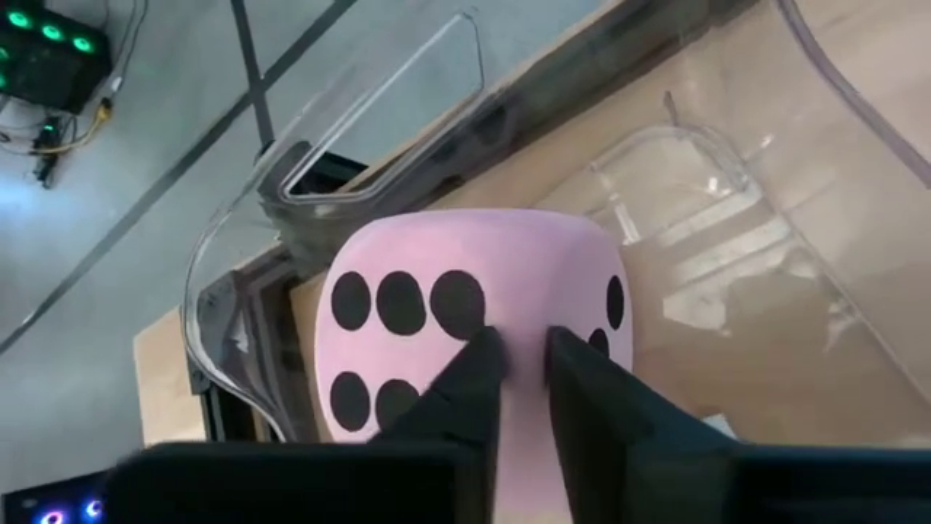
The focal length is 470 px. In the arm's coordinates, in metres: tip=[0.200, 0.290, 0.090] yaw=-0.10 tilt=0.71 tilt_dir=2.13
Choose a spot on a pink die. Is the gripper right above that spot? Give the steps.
Pink die: pixel (441, 274)
Where the gripper would land: (513, 350)
Error right in the picture ≈ -0.018 m
Error up in the picture ≈ 0.018 m
Picture right, in the arm's axes = (cos(yaw), sin(yaw)) = (cos(-0.10), sin(-0.10)) = (0.995, -0.100)
Picture up, in the arm's axes = (-sin(yaw), cos(yaw)) = (0.100, 0.995)
Move = error right × picture right + error up × picture up = -0.018 × (0.995, -0.100) + 0.018 × (0.100, 0.995) = (-0.016, 0.020) m
Goal = tip + move = (0.200, 0.290) + (-0.016, 0.020) = (0.184, 0.310) m
Length of the move = √((-0.016)² + 0.020²) = 0.026 m
Lined up (within 0.02 m)? 0.026 ≥ 0.02, so no
